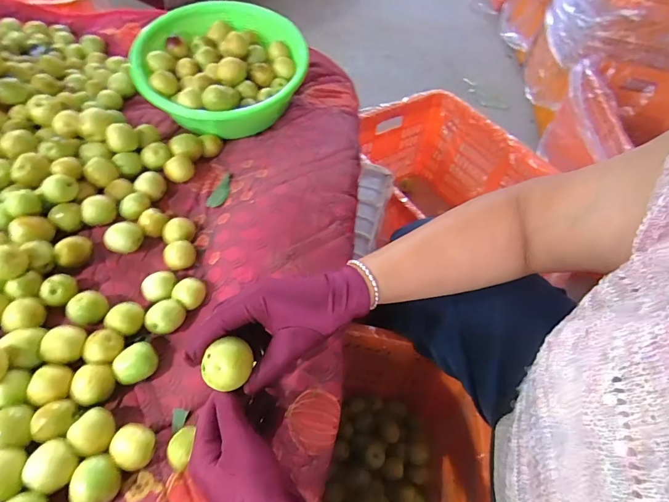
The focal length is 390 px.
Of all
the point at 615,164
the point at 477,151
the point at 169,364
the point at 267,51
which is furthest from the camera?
the point at 477,151

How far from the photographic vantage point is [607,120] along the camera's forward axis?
0.980 m

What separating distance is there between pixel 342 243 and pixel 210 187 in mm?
218

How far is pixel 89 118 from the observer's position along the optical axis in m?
0.550

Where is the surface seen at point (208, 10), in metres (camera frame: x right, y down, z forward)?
(-0.226, -0.430, 0.695)

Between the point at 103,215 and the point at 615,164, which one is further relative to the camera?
the point at 103,215

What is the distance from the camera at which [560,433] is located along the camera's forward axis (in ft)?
0.826

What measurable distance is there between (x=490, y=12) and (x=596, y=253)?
2.571m

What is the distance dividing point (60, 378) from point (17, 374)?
40mm

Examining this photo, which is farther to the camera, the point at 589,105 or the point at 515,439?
the point at 589,105

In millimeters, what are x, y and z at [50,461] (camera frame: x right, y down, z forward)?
(-249, 184, 339)

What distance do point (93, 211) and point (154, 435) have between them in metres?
0.304

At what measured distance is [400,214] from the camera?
0.858 meters

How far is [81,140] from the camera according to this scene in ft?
1.864

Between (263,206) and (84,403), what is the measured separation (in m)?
0.289

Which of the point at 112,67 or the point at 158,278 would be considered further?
the point at 112,67

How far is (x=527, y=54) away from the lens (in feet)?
5.696

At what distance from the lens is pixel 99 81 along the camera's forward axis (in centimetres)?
67.5

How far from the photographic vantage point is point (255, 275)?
0.465 metres

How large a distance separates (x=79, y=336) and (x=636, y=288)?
491 millimetres

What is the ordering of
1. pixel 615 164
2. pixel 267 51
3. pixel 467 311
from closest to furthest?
pixel 615 164
pixel 467 311
pixel 267 51

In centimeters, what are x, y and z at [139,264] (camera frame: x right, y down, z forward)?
(-25.0, 1.8, 49.6)

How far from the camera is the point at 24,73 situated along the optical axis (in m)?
0.630
